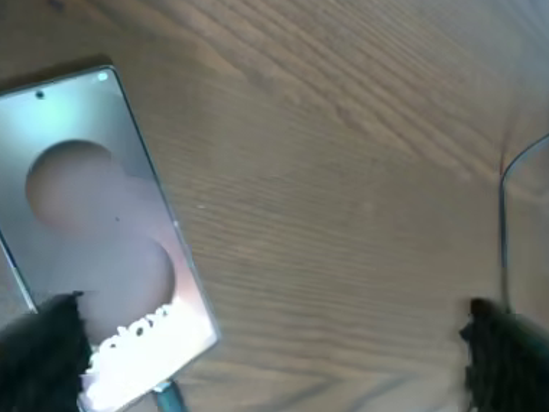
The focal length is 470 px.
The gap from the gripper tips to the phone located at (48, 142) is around 0.168 m.
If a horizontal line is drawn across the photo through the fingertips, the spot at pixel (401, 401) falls below it.
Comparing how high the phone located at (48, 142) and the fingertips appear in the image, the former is higher.
